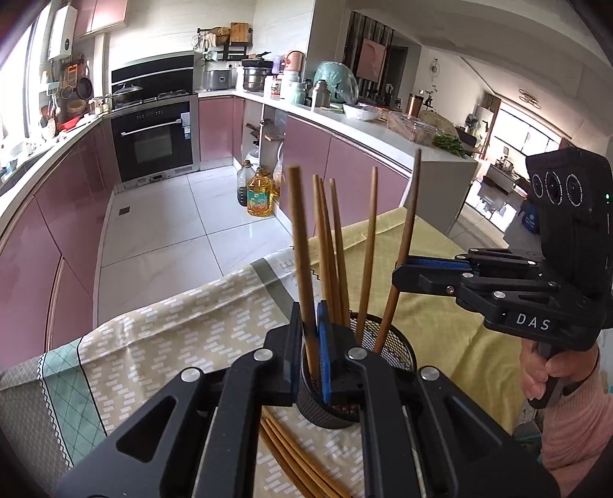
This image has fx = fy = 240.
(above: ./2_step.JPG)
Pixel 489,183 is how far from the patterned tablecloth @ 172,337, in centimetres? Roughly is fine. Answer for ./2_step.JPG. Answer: I'd say 507cm.
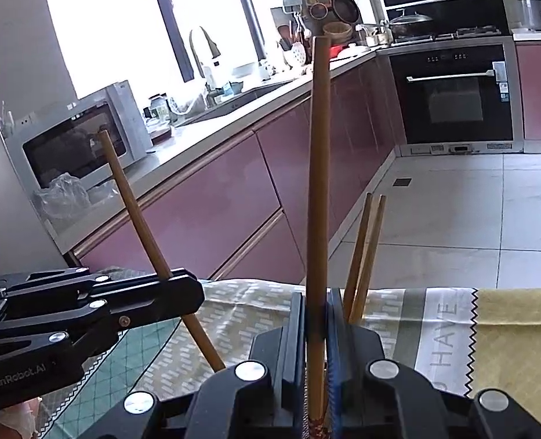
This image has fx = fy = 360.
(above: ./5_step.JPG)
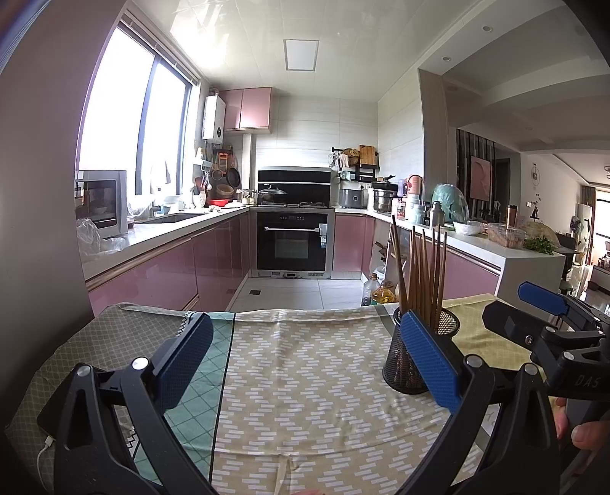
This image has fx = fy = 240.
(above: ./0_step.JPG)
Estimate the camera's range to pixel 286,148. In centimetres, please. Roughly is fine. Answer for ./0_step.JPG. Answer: It's about 277cm away.
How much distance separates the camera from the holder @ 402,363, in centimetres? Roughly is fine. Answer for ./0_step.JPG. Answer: I'd estimate 24cm.
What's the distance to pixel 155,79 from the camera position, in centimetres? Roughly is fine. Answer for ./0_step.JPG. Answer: Somewhere near 126cm.
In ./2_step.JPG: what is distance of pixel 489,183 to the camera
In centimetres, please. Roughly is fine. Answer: I'd say 345cm.
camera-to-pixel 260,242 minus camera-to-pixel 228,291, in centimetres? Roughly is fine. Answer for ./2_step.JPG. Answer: Pixel 260,242 is 118cm farther back.
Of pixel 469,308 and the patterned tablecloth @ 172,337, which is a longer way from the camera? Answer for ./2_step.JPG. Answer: The patterned tablecloth @ 172,337.
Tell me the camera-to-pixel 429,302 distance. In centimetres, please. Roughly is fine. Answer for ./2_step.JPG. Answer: That's 32cm.
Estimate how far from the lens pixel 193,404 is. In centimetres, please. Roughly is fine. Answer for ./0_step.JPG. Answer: Pixel 193,404 sits about 21cm away.
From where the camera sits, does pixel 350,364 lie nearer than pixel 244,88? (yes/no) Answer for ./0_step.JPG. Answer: Yes
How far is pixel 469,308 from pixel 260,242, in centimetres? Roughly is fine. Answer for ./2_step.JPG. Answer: My estimate is 140cm.
